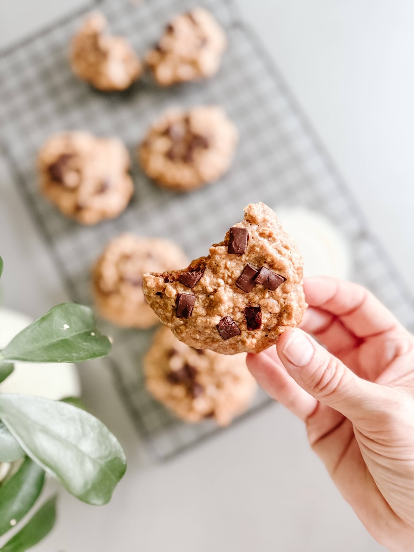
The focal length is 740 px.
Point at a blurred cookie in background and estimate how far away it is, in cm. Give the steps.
Pixel: (197, 380)
Edges: (145, 357), (250, 403)
Apparent span = sqrt((250 - 145)**2 + (403 - 357)**2) = 115 px
True span ~ 7.2 cm
Depth = focal length * true span / apparent span = 740 * 7.2 / 115 = 46.3 cm
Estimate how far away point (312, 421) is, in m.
0.411
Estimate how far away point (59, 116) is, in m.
0.510
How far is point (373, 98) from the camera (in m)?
0.515
